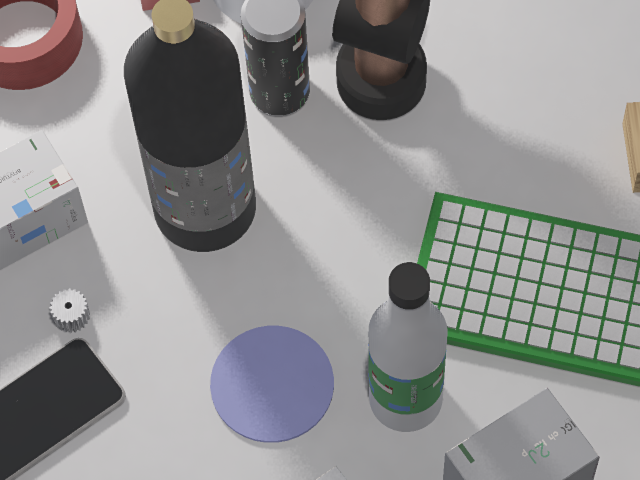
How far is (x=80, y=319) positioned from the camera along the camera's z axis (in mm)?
1746

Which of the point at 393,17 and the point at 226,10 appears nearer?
the point at 393,17

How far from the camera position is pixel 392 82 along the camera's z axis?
5.943 ft

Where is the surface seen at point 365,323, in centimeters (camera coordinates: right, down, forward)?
(3.8, 6.9, 175.6)

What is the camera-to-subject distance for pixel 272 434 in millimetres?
1712

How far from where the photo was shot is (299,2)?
1736 mm

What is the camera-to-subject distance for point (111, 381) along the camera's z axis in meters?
1.731

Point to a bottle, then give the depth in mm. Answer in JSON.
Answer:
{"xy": [191, 129], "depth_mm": 1593}

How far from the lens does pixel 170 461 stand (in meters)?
1.709

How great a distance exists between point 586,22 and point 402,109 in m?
0.190

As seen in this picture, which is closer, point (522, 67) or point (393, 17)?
point (393, 17)

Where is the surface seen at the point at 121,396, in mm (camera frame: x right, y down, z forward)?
(-162, 127, 1725)

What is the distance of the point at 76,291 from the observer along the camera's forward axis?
177.6 cm

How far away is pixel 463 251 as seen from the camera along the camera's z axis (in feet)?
5.786

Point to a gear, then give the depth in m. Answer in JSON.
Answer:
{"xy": [70, 310], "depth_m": 1.744}

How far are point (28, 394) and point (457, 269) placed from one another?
0.367 m

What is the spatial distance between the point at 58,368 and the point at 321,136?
1.003 feet

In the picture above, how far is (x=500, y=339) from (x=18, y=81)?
18.86 inches
